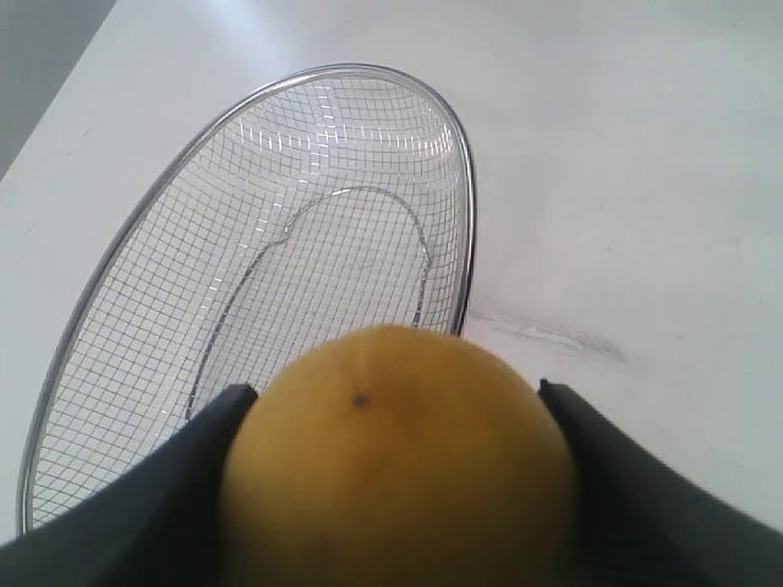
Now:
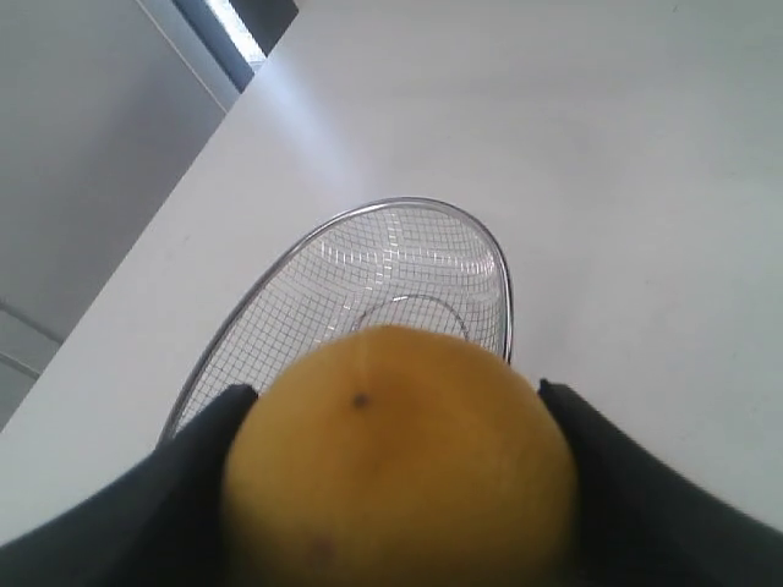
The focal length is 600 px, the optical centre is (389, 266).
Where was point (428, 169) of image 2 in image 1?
[371, 36]
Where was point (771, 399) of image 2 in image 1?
[779, 291]
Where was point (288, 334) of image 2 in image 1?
[206, 239]
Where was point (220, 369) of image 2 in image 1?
[123, 284]
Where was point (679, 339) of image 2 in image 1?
[670, 225]
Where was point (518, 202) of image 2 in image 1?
[478, 72]
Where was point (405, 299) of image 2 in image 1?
[347, 192]
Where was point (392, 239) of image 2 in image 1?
[327, 119]
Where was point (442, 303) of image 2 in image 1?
[391, 196]
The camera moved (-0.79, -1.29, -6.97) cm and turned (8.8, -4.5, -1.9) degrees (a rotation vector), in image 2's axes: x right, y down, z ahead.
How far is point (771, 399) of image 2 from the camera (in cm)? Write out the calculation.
Match in image 1: (779, 291)
Lens distortion: small
Corrected for the turn = (779, 291) rotated by (-8.8, 4.5, 1.9) degrees = (856, 404)
Parallax in x = 856 − 771 = 85 px
Pixels from centre = 856 − 389 = 467 px
Depth = (focal length × move right − pixels from centre × move ahead) ÷ parallax = (600 × (-0.79) − 467 × (-6.97)) ÷ 85 = (-474 − (-3254.99)) ÷ 85 = 2780.99 ÷ 85 = 32.7 cm
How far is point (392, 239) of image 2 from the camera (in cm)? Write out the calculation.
Match in image 1: (327, 119)
Lens distortion: small
Corrected for the turn = (327, 119) rotated by (-8.8, 4.5, 1.9) degrees = (379, 213)
Parallax in y = 213 − 239 = -26 px
Pixels from centre = 213 − 266 = -53 px
Depth = (focal length × move down − pixels from centre × move ahead) ÷ parallax = (600 × (-1.29) − (-53) × (-6.97)) ÷ (-26) = (-774 − 369.41) ÷ (-26) = -1143.41 ÷ (-26) = 44.0 cm
